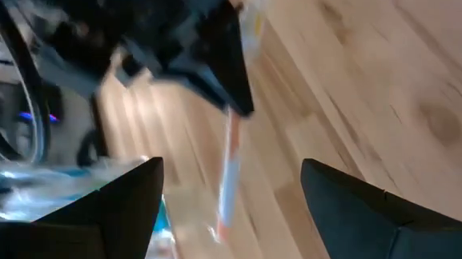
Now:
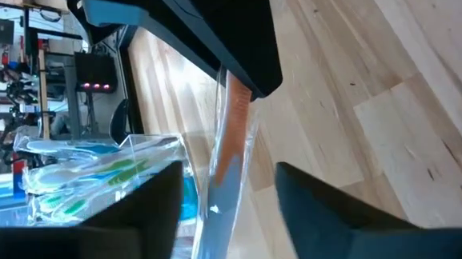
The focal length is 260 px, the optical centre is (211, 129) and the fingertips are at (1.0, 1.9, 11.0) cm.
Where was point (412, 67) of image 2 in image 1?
[317, 103]
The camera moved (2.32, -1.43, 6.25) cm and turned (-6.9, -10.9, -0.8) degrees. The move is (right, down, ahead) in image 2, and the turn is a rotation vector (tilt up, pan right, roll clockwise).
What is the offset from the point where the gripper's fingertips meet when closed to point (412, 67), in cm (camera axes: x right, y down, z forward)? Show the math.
In image 1: (317, 103)
Lens distortion: small, but the shift is too small to rely on once the turn is undone
Estimated depth ≈ 15.4 cm
Right of the camera ≈ 12.1 cm
Down from the camera ≈ -3.7 cm
Offset = (right, down, depth) - fingertips = (12.1, -3.7, 15.4) - (1.0, 1.9, 11.0) = (11.1, -5.6, 4.4) cm
Is that point where the fingertips would close? no
